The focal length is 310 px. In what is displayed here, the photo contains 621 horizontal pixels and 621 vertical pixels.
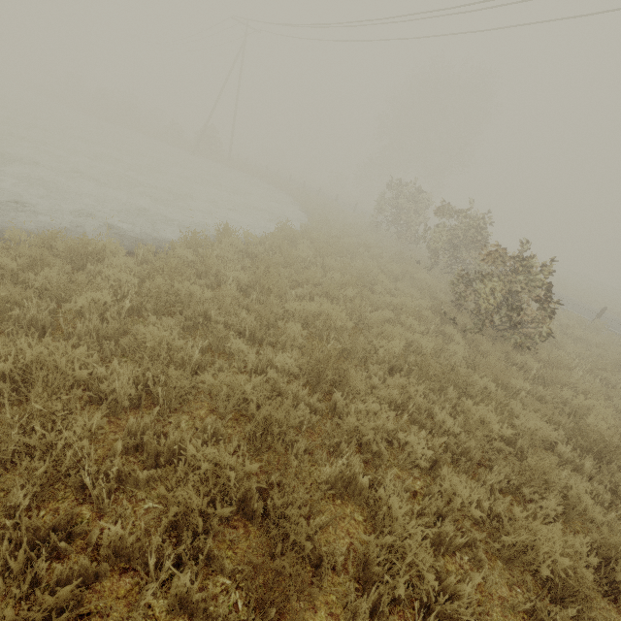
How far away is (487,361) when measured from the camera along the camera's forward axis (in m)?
6.12

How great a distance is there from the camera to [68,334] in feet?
12.8

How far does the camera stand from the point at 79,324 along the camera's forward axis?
12.1 ft

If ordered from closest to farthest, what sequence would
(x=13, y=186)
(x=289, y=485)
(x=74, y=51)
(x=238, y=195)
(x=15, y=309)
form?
1. (x=289, y=485)
2. (x=15, y=309)
3. (x=13, y=186)
4. (x=238, y=195)
5. (x=74, y=51)

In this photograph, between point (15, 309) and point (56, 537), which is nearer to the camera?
point (56, 537)

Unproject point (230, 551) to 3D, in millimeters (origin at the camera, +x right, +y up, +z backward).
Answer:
(-637, -1920, -2473)

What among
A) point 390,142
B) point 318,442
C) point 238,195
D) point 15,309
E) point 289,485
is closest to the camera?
point 289,485

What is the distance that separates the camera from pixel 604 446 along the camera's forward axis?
15.9 feet

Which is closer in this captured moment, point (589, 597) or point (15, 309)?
point (589, 597)

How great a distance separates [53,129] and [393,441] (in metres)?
27.1

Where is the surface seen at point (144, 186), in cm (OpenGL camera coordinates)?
(-720, 535, -1344)

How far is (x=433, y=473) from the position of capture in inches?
148

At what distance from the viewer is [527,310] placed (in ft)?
25.1

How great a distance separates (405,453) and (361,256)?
860 cm

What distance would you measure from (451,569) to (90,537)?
306 cm

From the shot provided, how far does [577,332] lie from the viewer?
11.2 m

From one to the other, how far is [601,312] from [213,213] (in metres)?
18.9

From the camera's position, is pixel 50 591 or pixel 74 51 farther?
pixel 74 51

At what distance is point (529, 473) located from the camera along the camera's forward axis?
373 centimetres

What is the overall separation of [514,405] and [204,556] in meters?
5.15
